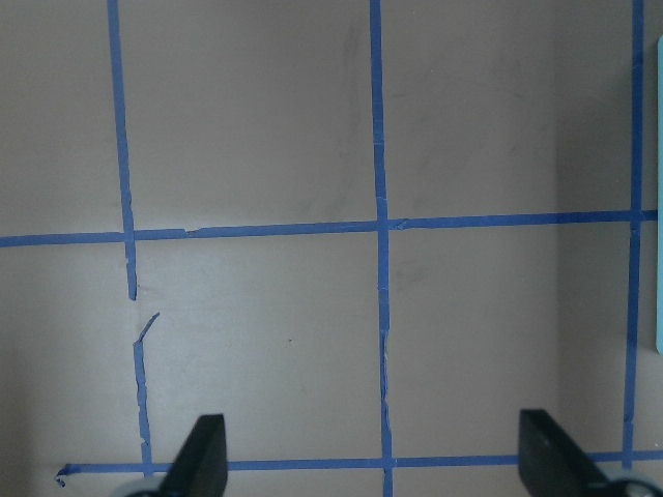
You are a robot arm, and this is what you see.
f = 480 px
**distance camera pixel <108, 149>**
It's roughly 45.9 cm from the lens.

**how far away is pixel <193, 26> from pixel <415, 116>**
22.4 cm

**depth from camera for pixel <522, 348>**
I'd say 47.0 cm.

